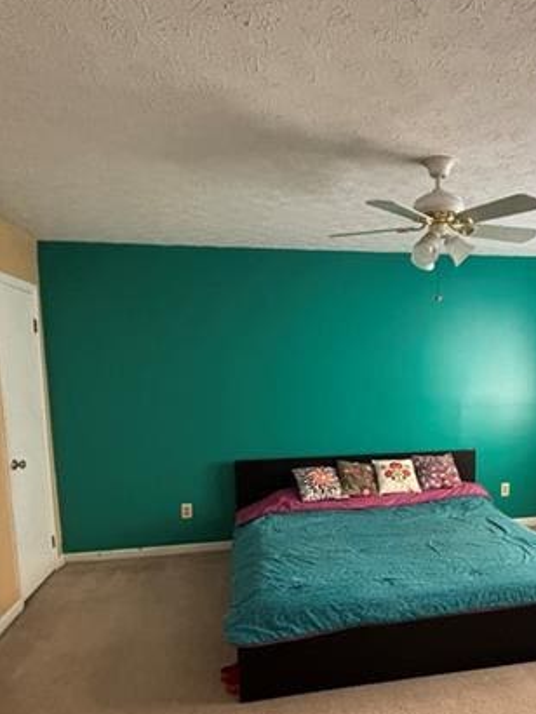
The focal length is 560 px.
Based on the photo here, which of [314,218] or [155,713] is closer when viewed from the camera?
[155,713]

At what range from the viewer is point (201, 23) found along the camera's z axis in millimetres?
1676

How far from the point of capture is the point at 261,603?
2.43 m

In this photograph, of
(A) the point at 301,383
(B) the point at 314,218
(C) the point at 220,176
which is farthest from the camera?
(A) the point at 301,383

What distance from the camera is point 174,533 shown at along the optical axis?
445 centimetres

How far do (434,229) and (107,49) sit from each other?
1442 millimetres

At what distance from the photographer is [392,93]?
6.46 ft

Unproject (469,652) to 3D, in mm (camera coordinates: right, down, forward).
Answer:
(963, 1420, 2394)

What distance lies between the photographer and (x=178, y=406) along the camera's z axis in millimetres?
4482

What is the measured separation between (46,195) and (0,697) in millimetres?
2475

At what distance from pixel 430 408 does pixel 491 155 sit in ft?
8.29

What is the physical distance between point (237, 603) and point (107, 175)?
210cm

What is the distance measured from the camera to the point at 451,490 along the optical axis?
13.7 ft

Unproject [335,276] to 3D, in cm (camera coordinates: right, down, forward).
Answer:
(57, -60, 457)

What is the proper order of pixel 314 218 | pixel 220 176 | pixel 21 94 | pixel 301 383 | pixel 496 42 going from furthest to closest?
pixel 301 383 > pixel 314 218 > pixel 220 176 > pixel 21 94 > pixel 496 42

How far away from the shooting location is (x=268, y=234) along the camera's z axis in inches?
160

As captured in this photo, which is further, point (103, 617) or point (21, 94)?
point (103, 617)

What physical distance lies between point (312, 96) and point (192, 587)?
299 centimetres

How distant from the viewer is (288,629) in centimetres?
234

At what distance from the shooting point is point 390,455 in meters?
4.55

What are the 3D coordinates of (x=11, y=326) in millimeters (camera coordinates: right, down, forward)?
(-1523, -134, 3829)

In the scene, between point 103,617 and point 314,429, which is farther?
point 314,429

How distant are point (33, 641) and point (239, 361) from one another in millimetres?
2326
